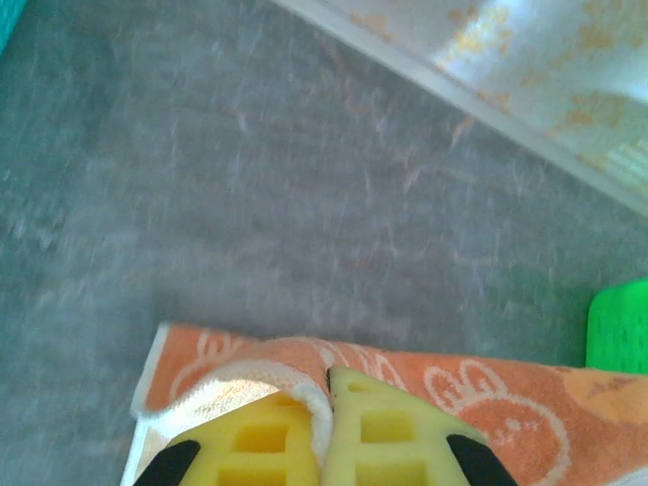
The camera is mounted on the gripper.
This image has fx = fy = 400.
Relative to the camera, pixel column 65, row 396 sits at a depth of 21.0 cm.
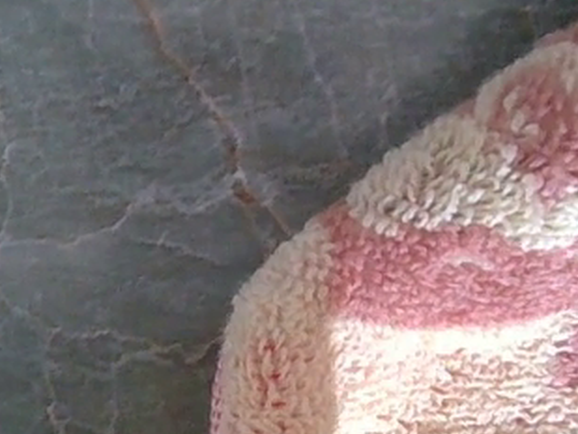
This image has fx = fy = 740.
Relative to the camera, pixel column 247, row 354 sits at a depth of 8.4 cm.
